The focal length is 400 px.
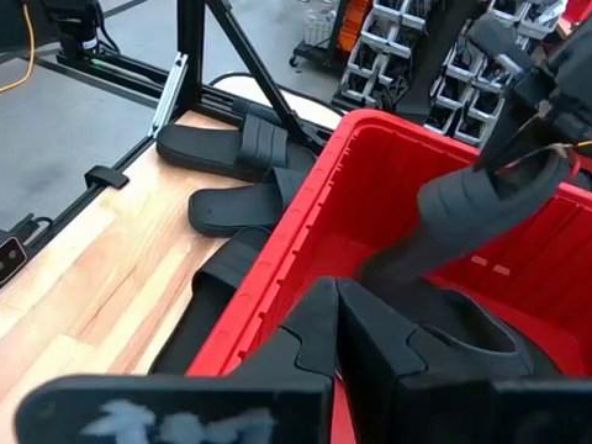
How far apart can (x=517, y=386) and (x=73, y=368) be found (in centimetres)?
47.4

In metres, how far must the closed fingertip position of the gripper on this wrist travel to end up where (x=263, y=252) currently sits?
0.195

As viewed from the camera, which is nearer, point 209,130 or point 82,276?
point 82,276

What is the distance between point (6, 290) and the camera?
0.451 meters

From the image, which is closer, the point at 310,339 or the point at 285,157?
the point at 310,339

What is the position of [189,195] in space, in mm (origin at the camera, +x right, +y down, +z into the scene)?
(-163, -40, 607)

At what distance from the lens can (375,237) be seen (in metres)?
0.587

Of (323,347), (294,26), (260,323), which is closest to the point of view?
(323,347)

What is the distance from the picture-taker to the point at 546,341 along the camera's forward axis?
54.9cm

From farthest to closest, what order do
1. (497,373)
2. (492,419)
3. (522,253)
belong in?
(522,253) > (497,373) > (492,419)

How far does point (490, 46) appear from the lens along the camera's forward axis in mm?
317

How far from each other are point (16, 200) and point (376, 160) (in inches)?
63.56

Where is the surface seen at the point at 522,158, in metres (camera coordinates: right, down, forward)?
(0.199, -0.056, 0.351)

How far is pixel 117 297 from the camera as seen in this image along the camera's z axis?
0.473 m

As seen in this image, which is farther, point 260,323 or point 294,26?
point 294,26

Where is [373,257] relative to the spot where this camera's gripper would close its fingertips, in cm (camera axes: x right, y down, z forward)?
(9.5, 2.9, 43.7)

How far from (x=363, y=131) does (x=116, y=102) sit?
6.604ft

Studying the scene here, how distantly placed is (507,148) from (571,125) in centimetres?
5.0

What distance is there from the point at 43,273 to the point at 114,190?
159 mm

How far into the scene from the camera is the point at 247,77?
83.9 centimetres

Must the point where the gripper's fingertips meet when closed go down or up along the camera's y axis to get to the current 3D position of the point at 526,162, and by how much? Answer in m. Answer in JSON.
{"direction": "up", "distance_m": 0.072}

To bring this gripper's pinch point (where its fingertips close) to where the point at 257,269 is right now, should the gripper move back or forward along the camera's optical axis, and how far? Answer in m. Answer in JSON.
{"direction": "forward", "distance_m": 0.180}

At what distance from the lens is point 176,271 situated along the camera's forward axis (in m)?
0.512

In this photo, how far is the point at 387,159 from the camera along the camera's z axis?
0.500 metres

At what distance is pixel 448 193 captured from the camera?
0.376 metres

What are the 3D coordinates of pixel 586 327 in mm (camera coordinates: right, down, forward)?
(395, 144, 538)

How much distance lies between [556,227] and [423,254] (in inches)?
6.85
